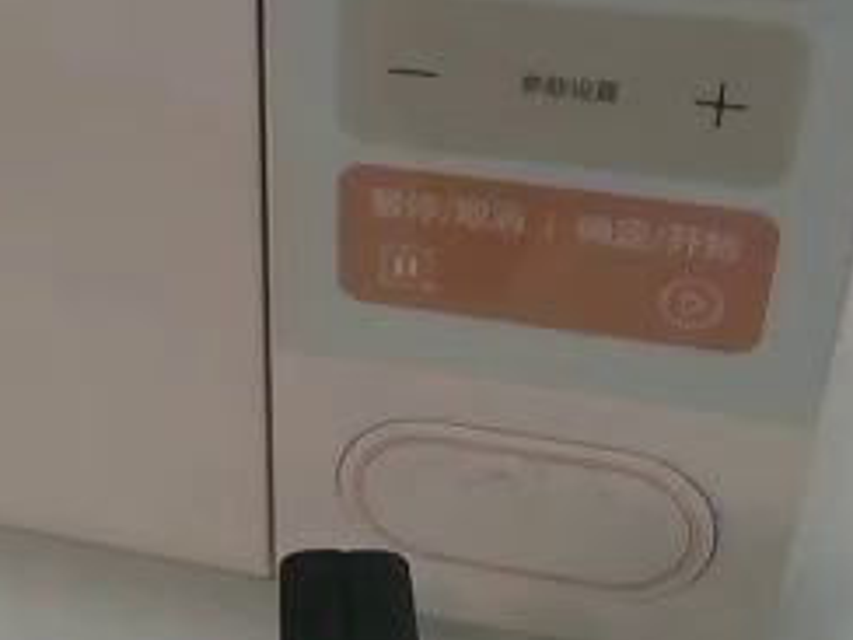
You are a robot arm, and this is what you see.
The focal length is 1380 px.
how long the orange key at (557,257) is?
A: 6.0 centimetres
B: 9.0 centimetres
A
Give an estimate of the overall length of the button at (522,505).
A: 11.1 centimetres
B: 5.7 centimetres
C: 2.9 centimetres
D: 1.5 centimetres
B
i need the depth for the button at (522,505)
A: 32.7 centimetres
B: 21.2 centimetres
B
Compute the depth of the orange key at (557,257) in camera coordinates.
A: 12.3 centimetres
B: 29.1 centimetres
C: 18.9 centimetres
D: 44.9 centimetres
C
